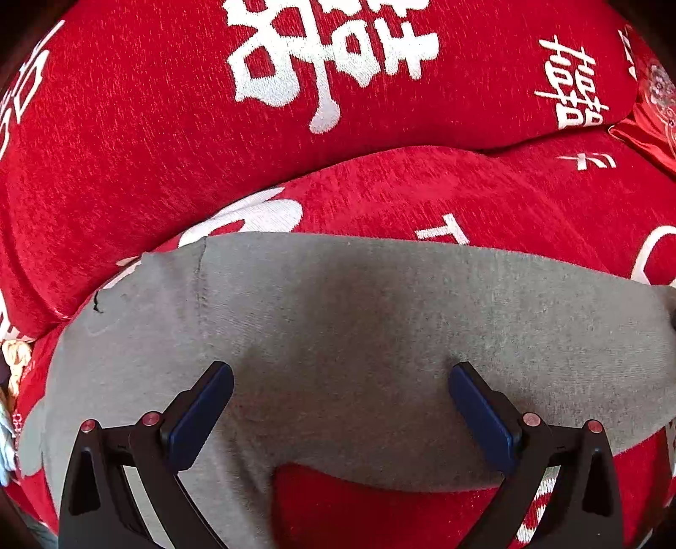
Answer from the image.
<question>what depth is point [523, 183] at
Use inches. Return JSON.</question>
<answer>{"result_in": 7.8}</answer>
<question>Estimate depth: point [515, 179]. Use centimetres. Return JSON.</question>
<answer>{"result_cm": 20.4}</answer>
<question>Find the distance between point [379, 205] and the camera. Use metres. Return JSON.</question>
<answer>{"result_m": 0.193}</answer>
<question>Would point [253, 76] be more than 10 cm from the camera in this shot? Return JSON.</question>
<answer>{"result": true}</answer>
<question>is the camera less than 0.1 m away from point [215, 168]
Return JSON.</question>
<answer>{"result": false}</answer>
